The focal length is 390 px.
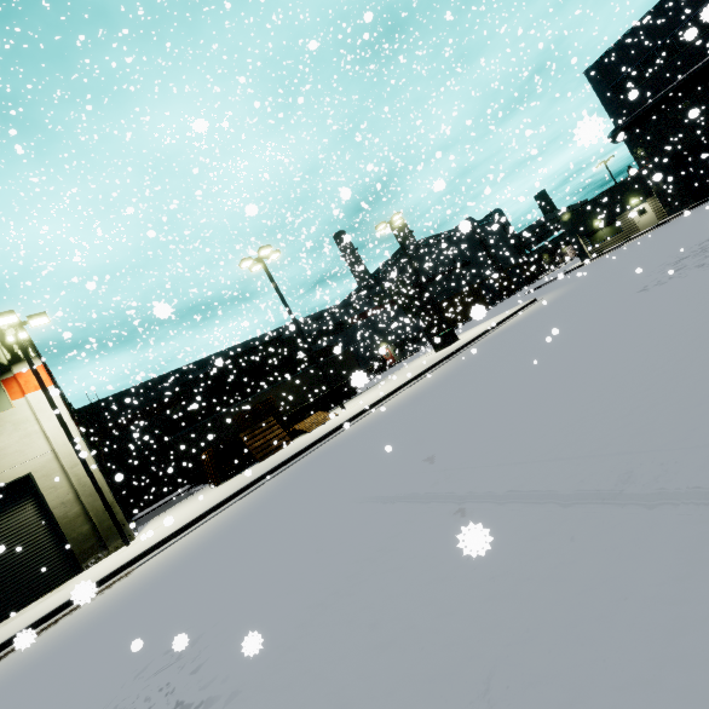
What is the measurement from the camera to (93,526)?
53.9 ft

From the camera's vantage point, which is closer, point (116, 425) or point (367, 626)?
point (367, 626)

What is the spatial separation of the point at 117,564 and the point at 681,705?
14.4 metres

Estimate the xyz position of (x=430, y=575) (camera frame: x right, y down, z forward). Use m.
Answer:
(0.65, 1.89, 3.28)

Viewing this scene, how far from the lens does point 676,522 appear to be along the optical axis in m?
2.37

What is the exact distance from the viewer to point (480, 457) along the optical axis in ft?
16.8

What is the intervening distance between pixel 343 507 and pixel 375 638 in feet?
11.3

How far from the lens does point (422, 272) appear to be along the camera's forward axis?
6370 cm

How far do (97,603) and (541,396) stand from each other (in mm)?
11279

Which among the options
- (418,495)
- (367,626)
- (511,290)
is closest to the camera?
(367,626)

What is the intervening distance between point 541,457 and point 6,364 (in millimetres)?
20867

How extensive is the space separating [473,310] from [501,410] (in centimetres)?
387

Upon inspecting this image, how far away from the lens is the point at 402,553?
3.86 m

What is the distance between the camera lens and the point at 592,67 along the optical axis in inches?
1309

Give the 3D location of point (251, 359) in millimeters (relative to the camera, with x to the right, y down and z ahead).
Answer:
(-8748, 491, 33374)

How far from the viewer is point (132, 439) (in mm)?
37032

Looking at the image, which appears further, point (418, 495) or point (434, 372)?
point (434, 372)

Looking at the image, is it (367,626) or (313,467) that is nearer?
(367,626)

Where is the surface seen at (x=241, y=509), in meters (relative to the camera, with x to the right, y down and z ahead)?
(-3.19, 4.44, 11.13)

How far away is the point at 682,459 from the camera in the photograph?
9.55 feet

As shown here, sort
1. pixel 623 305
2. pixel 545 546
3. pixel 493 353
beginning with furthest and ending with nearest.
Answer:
pixel 493 353 > pixel 623 305 > pixel 545 546

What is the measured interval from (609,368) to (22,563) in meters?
20.8

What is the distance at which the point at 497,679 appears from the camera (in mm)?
2046
